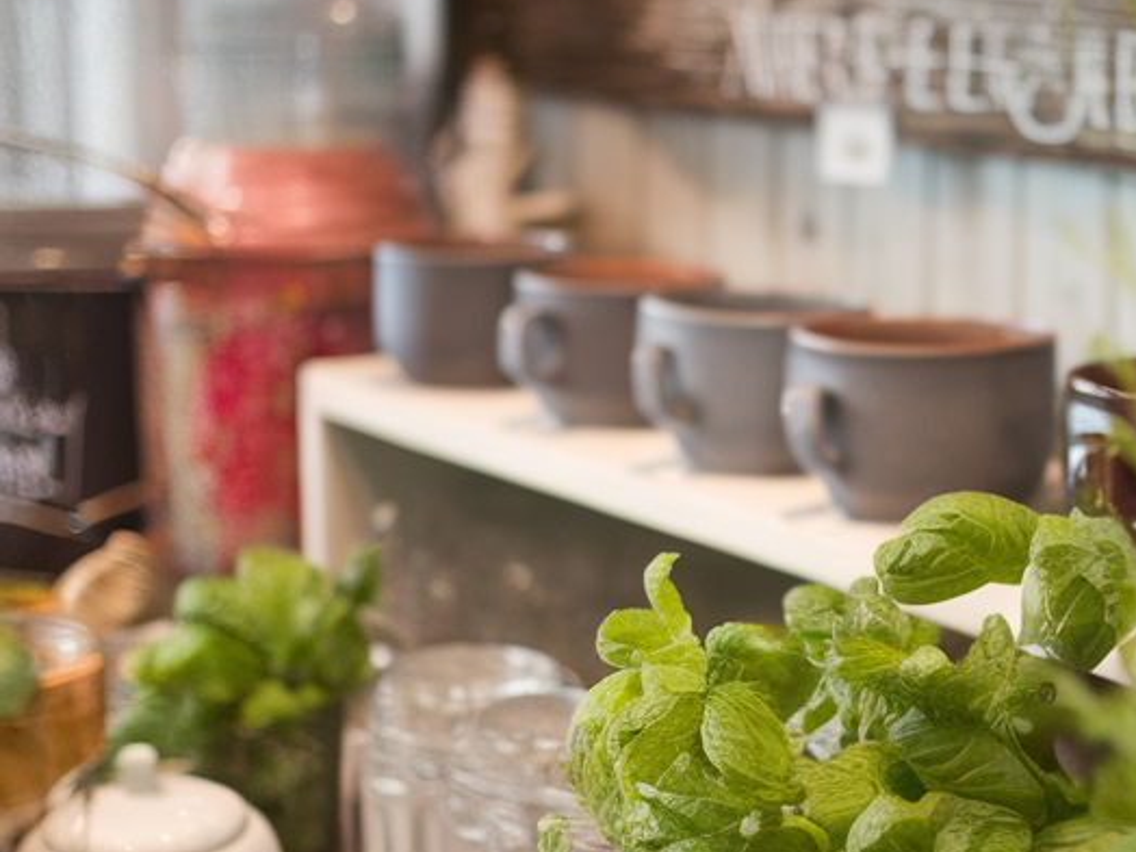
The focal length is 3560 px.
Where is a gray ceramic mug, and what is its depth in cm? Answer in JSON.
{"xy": [918, 408], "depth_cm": 157.4}
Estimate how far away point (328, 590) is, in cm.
183.3
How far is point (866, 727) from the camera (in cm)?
132.2
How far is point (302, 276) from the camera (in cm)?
210.3
